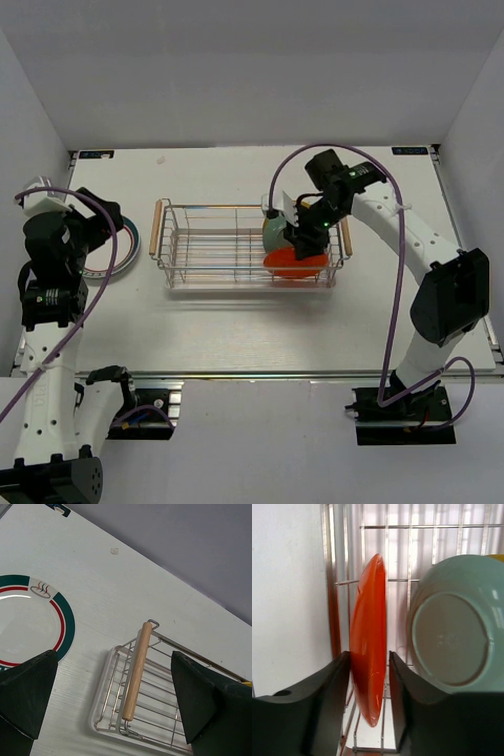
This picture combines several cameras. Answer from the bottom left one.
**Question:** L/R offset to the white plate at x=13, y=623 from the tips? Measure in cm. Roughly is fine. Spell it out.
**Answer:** twenty centimetres to the left

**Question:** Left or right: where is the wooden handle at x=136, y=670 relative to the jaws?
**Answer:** right

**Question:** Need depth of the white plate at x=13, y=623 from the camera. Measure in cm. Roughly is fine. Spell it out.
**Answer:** thirty-nine centimetres

